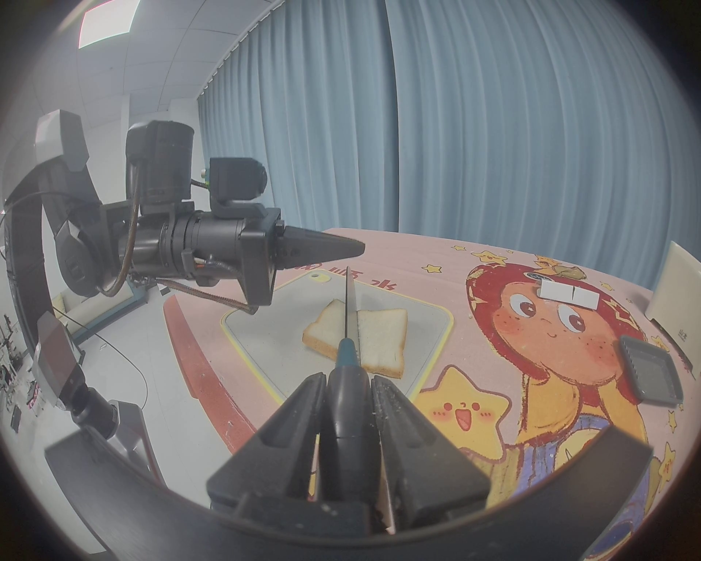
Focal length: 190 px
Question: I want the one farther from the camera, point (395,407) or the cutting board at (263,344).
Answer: the cutting board at (263,344)

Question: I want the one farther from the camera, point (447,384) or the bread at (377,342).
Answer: the bread at (377,342)

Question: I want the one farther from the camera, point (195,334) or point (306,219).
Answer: point (306,219)

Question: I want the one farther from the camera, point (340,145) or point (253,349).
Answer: point (340,145)

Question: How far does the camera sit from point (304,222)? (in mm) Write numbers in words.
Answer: one thousand five hundred thirty-seven millimetres

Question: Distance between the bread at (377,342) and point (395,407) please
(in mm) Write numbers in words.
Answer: one hundred eight millimetres

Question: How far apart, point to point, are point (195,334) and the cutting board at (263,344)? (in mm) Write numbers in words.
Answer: one hundred seventeen millimetres

